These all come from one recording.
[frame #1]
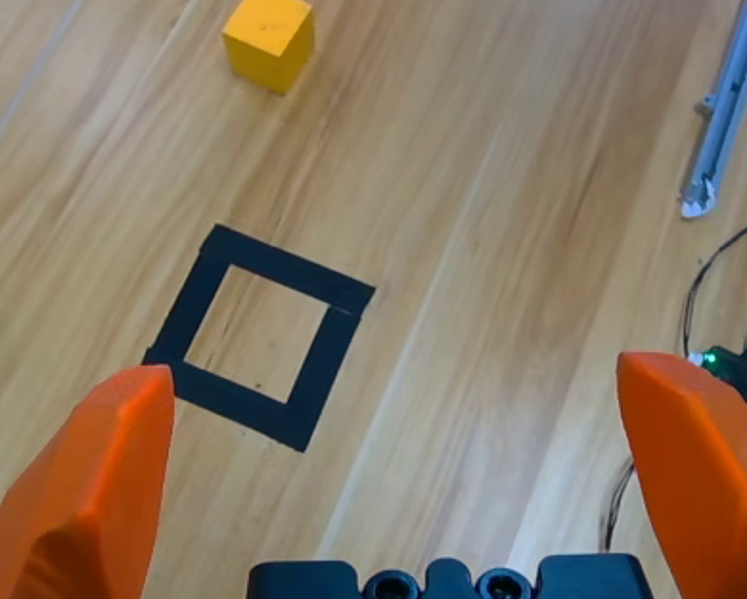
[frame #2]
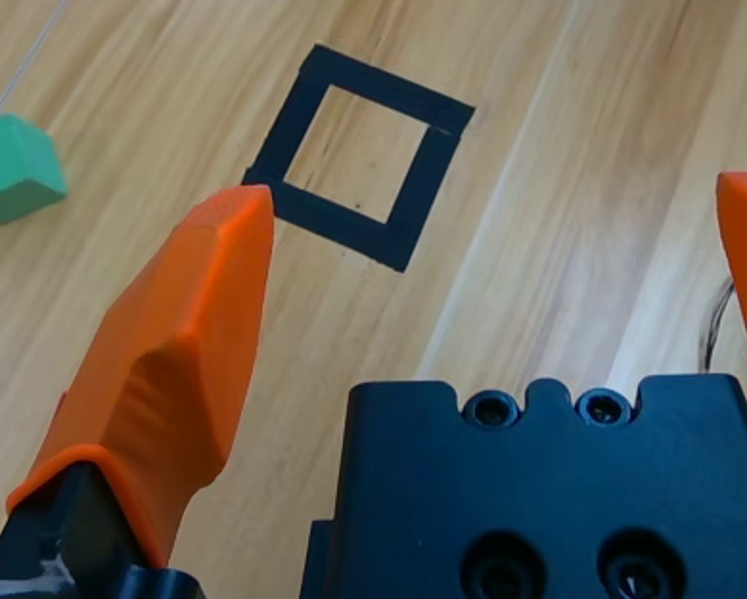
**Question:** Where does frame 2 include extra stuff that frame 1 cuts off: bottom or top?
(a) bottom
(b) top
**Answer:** a

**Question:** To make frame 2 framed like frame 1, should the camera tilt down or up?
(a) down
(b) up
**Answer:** b

